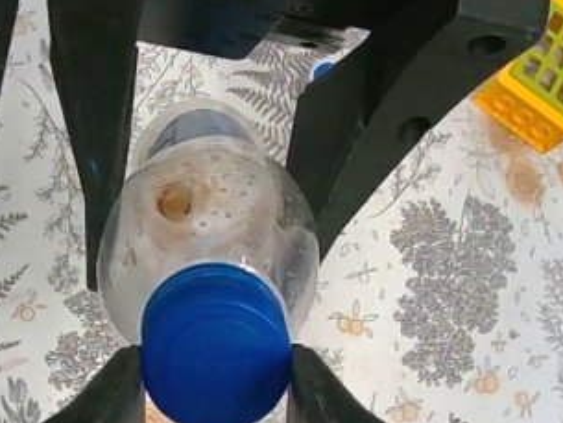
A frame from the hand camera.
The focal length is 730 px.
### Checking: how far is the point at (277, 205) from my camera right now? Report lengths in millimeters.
Somewhere near 185 mm.

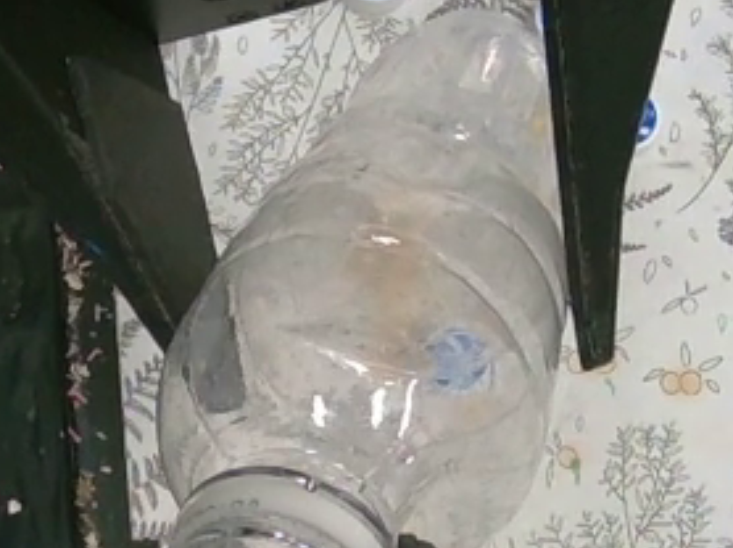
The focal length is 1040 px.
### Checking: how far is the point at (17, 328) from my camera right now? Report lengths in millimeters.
Somewhere near 429 mm.

